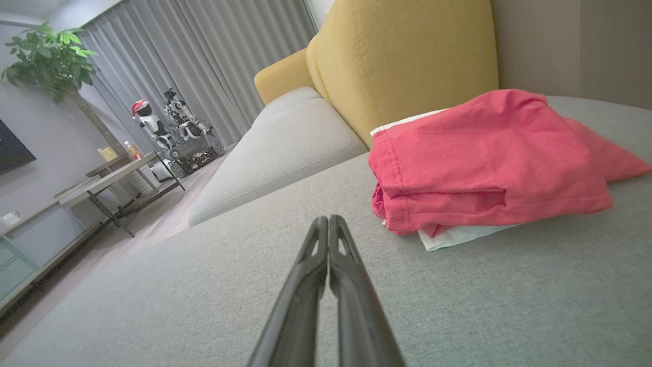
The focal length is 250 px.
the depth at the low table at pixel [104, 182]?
Estimated at 1.807 meters.
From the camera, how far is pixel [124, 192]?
I'd estimate 2.970 meters.
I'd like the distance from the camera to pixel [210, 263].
I'd estimate 0.336 meters.
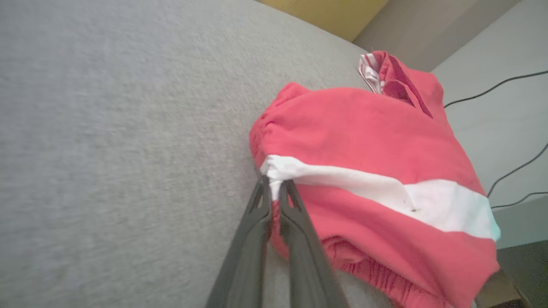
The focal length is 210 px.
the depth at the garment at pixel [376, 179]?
Estimated at 0.126 meters.
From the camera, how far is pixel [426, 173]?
I'd estimate 0.159 meters.
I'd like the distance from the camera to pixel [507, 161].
I'd estimate 0.614 meters.
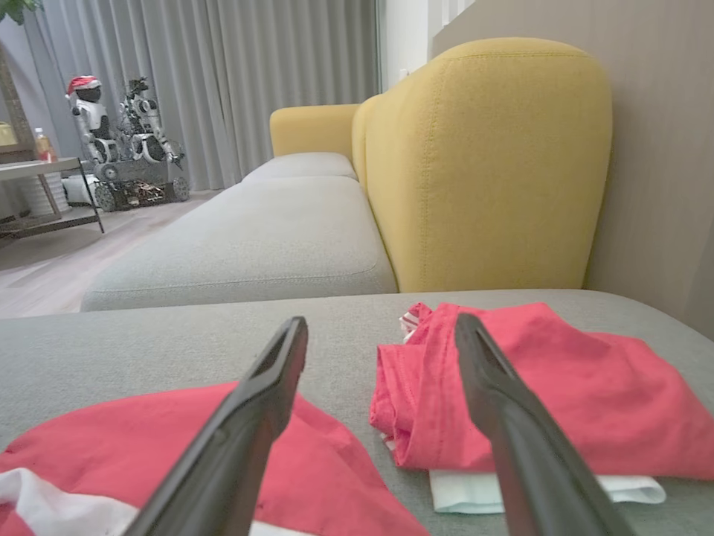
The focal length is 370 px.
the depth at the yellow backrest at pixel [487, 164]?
Estimated at 0.522 meters.
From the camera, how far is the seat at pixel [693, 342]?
I'd estimate 0.334 meters.
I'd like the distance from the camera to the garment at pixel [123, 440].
I'd estimate 0.196 meters.
